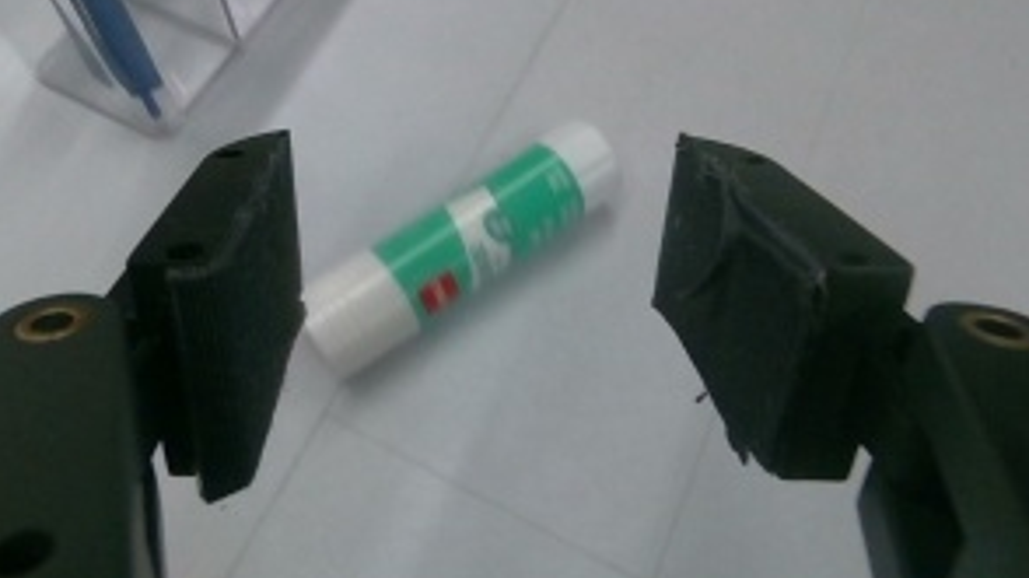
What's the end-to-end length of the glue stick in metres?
0.095 meters
